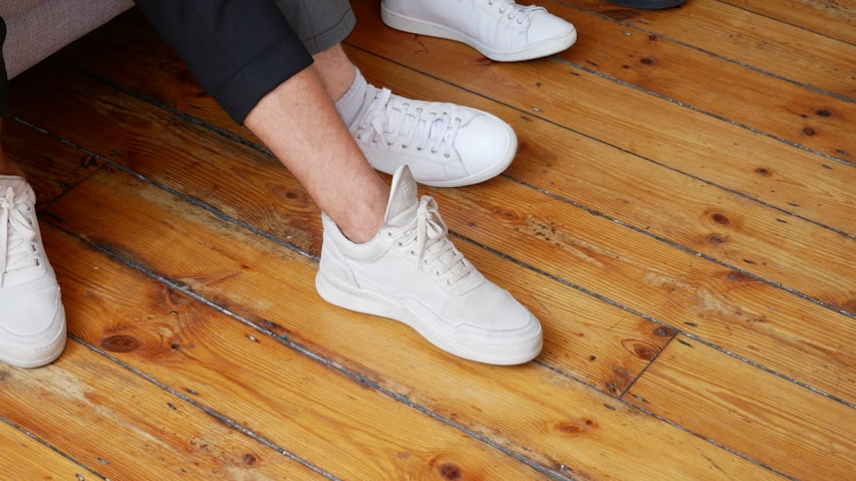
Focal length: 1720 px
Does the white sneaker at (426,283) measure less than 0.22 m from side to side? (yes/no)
Yes.
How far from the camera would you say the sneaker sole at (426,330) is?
About 1.89 m.
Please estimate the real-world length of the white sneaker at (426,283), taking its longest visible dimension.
About 0.27 m.
